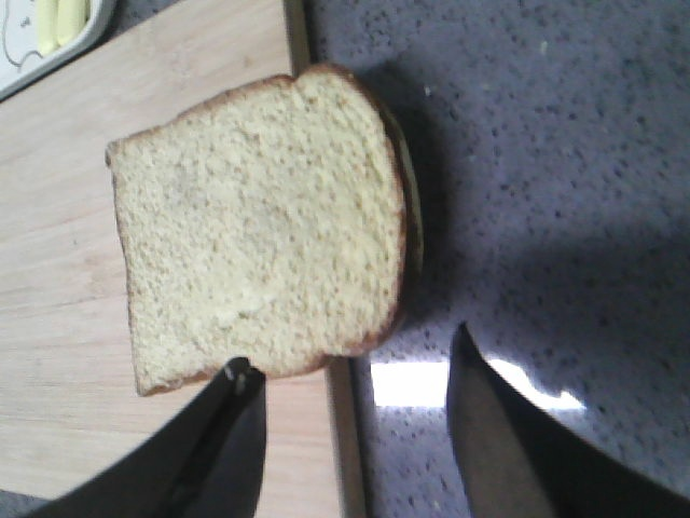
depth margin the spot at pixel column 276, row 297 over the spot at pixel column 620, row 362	3.1 cm.
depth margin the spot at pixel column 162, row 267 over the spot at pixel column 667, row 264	7.1 cm.
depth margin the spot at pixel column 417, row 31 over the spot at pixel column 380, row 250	3.1 cm.
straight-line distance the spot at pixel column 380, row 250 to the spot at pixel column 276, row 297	4.6 cm.
